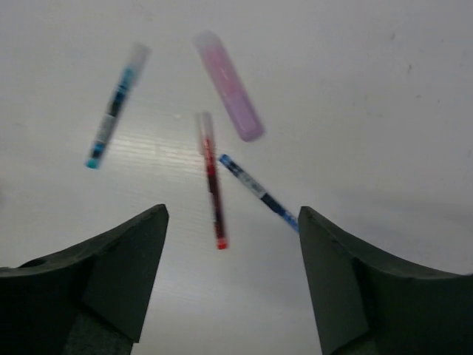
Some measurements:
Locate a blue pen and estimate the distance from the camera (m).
column 259, row 191, 0.290 meters

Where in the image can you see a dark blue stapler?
dark blue stapler not found

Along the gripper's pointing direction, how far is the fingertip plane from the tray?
not in frame

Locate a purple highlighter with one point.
column 229, row 85

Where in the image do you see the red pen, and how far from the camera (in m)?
column 213, row 185, 0.293 meters

